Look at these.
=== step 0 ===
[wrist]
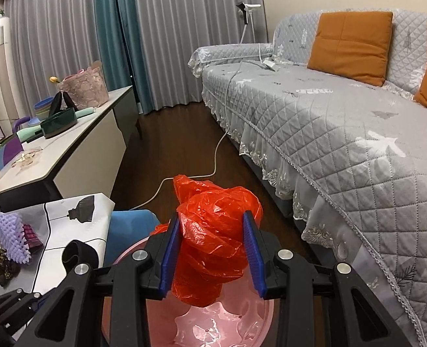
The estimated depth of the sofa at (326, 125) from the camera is 0.316 m.
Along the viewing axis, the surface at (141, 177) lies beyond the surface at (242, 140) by 0.237 m.
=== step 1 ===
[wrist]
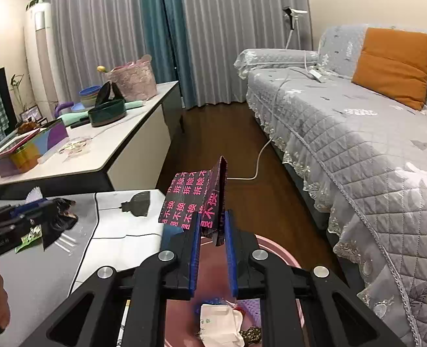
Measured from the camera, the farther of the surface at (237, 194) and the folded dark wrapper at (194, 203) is the surface at (237, 194).
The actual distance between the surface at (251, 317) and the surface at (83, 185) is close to 0.470 m.
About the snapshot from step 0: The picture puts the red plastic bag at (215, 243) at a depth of 0.112 m.
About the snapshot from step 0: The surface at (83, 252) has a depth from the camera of 0.153 m.
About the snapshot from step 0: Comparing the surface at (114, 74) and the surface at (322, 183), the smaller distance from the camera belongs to the surface at (322, 183).
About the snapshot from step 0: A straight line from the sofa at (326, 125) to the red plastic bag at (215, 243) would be 0.315 m long.
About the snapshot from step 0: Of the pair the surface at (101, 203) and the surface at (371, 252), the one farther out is the surface at (101, 203).
